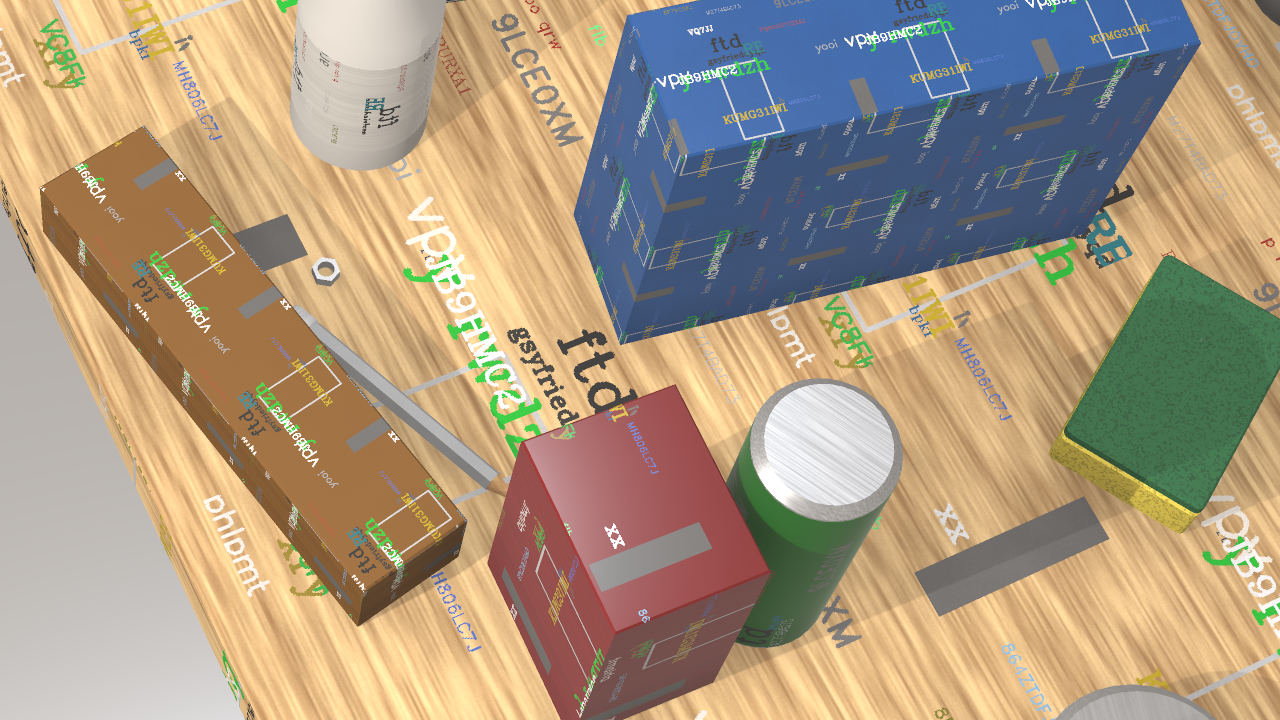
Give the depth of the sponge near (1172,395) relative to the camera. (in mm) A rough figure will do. 1114
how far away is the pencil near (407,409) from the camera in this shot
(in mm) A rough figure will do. 1083
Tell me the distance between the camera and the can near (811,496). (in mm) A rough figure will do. 954
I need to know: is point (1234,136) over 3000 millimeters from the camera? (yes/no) No
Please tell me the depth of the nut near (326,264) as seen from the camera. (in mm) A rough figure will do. 1111
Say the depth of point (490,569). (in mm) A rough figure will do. 1068
